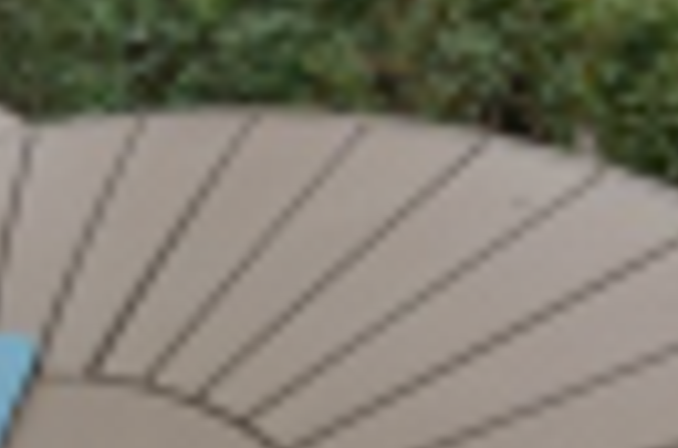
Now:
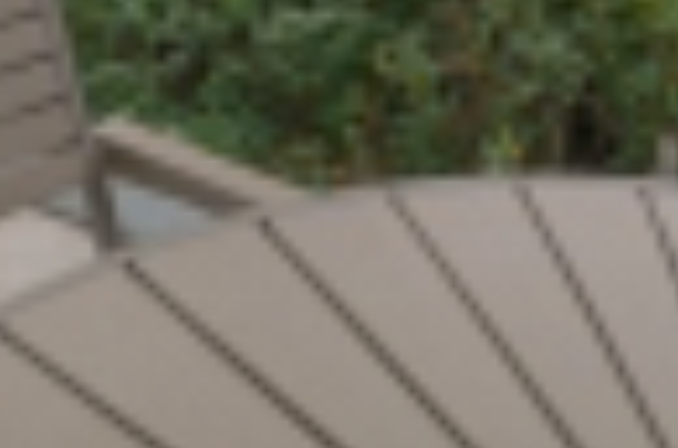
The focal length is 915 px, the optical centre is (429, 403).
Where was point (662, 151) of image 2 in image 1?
[580, 142]
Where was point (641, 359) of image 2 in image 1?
[112, 236]
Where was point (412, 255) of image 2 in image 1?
[7, 171]
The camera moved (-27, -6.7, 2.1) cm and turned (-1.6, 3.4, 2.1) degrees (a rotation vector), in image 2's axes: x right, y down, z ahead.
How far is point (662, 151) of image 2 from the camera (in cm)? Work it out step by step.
In image 1: (580, 142)
Lens distortion: too large to triangulate
Depth ≈ 163.2 cm
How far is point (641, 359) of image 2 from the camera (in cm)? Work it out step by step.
In image 1: (112, 236)
Lens distortion: too large to triangulate
Depth ≈ 38.3 cm
